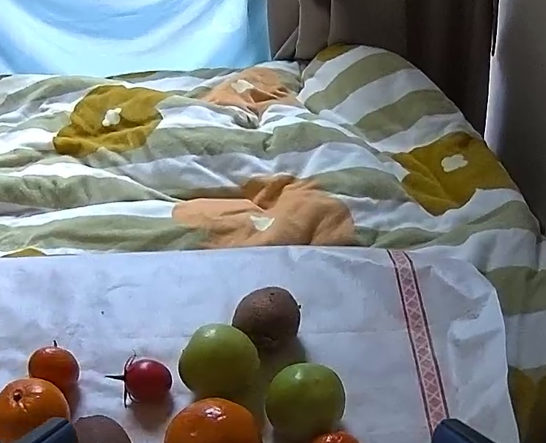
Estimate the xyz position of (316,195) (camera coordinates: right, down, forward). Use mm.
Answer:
(70, -42, 894)

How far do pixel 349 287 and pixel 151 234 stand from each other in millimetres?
440

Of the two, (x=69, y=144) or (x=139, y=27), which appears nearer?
(x=69, y=144)

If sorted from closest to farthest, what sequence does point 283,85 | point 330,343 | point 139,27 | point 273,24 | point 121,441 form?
1. point 121,441
2. point 330,343
3. point 283,85
4. point 273,24
5. point 139,27

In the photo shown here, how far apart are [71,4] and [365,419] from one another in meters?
1.579

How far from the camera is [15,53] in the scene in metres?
1.601

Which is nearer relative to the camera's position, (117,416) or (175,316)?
(117,416)

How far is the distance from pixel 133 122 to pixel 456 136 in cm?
63.9

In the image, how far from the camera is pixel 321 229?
0.843m

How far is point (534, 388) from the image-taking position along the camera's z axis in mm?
588

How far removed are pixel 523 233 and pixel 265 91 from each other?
2.407 feet

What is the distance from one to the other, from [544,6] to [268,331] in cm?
110.1

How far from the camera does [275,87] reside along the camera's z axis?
1315 mm

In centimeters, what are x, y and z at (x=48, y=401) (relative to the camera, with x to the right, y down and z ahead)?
(-15.2, 11.9, 33.9)

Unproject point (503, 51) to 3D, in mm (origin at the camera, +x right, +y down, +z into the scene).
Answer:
(614, -468, 1349)

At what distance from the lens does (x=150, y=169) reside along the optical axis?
0.997 m

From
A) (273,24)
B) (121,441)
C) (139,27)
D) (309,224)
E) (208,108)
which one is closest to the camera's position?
(121,441)

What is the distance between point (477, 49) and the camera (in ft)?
4.570

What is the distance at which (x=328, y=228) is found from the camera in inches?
33.18

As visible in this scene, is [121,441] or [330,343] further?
[330,343]

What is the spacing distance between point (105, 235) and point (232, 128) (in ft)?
1.077

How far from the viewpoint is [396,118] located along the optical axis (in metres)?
1.132

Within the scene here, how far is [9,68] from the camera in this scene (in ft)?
5.332
